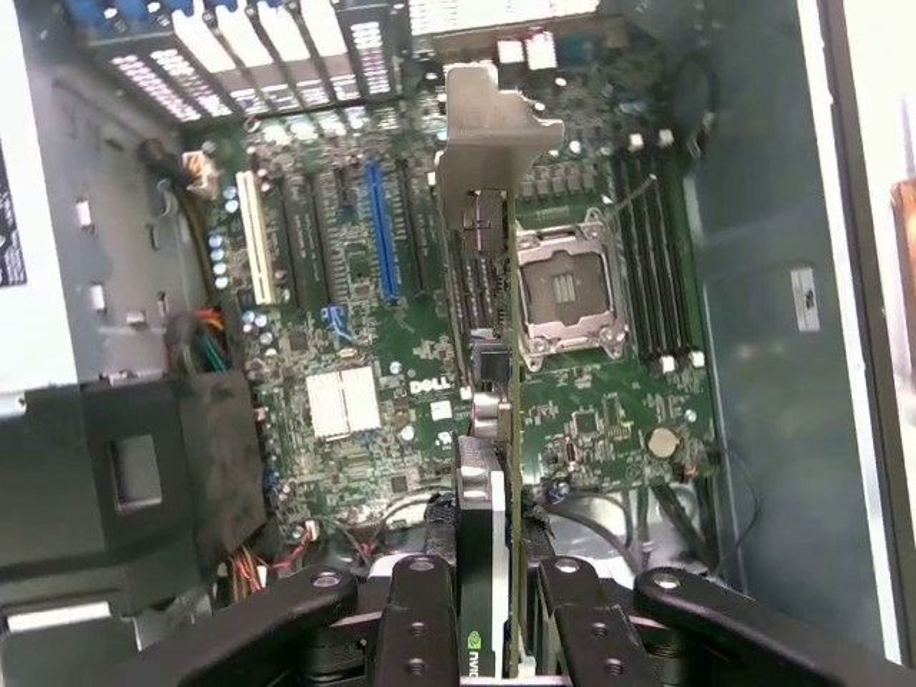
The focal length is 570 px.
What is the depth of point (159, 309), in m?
0.31
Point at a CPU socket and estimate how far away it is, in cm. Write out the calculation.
Position in the image: (570, 289)
Endpoints: (564, 227), (574, 349)
Size in the image = √((574 − 564)² + (349 − 227)²) = 122 px
Physical size ≈ 8.3 cm
Distance from the camera = focal length × physical size / size in the image = 570 × 8.3 / 122 = 38.8 cm
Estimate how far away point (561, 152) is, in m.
0.38
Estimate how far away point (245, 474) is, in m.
0.33
